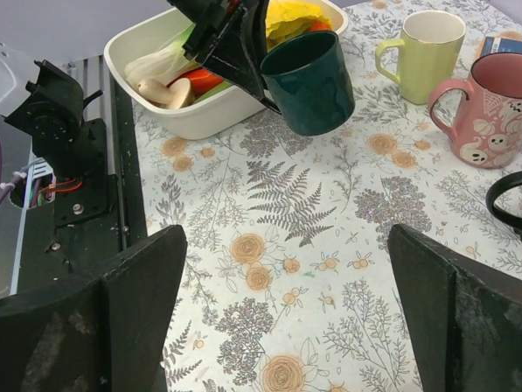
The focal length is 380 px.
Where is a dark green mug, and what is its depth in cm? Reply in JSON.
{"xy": [308, 77], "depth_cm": 36.8}
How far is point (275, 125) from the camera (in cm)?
57.3
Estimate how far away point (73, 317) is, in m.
0.073
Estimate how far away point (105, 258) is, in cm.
45.4
